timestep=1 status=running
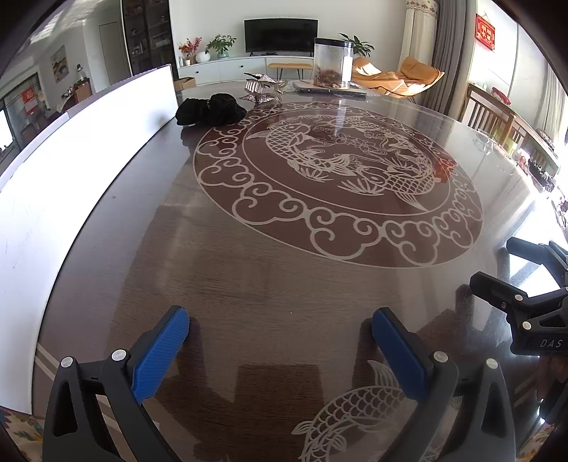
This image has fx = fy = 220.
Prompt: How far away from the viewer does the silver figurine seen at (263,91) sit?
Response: 0.283 m from the camera.

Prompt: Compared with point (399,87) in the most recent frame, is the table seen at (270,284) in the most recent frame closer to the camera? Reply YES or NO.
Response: YES

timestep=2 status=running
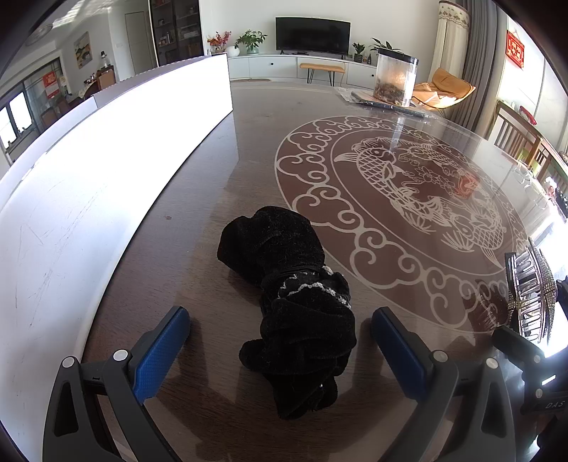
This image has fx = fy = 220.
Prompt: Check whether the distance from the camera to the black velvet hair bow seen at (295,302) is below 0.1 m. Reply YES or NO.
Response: YES

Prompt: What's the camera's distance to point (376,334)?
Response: That's 0.100 m.

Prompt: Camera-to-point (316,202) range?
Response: Estimated at 0.166 m.

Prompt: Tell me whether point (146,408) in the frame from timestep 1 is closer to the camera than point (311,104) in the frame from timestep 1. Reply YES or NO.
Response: YES

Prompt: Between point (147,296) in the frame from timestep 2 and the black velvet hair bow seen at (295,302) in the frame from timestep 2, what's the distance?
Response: 0.100 m or so.

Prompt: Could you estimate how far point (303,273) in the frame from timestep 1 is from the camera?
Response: Roughly 0.131 m.

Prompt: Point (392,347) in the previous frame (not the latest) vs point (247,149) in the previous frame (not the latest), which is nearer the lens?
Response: Point (392,347) in the previous frame (not the latest), by the look of it.

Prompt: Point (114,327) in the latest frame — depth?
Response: Maybe 0.107 m.

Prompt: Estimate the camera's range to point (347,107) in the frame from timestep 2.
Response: Maybe 0.309 m.

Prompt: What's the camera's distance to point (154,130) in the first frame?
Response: Roughly 0.259 m from the viewpoint.

